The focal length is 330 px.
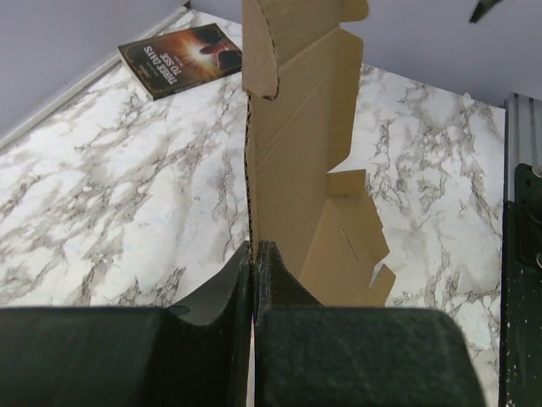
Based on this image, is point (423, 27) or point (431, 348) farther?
point (423, 27)

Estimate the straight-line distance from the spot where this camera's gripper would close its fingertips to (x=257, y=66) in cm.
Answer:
7.6

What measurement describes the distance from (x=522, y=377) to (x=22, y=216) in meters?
0.627

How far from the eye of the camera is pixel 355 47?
24.9 centimetres

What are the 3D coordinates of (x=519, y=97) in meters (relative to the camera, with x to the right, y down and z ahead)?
(0.500, -0.226, 0.669)

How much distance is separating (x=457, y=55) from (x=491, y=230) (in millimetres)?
383

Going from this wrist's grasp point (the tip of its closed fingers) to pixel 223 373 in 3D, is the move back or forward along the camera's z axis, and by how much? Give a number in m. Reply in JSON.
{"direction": "back", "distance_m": 0.092}

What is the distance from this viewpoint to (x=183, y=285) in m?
0.390

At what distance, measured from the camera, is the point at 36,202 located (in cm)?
43.5

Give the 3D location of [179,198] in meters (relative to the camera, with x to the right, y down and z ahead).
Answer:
(-0.131, -0.013, 0.459)

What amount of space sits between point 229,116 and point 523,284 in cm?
49.5

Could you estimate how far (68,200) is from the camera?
1.446 ft

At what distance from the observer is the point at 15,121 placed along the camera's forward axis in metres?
0.510

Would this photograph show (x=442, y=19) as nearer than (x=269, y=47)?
No

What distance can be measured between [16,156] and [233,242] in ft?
1.131

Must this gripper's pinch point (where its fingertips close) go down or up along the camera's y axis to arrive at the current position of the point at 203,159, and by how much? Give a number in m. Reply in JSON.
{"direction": "up", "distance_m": 0.091}

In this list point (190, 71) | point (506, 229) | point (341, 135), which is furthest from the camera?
point (190, 71)

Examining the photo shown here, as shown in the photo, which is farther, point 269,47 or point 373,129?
point 373,129

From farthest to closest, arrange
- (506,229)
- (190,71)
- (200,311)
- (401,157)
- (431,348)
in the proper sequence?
(190,71)
(401,157)
(506,229)
(200,311)
(431,348)

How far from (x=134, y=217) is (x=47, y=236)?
10.5cm

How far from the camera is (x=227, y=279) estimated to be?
0.322 feet

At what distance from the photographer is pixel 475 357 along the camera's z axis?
0.374 meters

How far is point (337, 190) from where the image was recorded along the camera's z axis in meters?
0.351

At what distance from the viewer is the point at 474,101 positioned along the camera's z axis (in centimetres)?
65.4

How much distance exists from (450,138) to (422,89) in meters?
0.139

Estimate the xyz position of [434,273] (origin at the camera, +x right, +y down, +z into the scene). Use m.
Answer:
(0.208, 0.085, 0.429)

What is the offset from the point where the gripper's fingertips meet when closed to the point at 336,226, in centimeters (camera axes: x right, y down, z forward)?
(7.4, 0.2, 20.7)
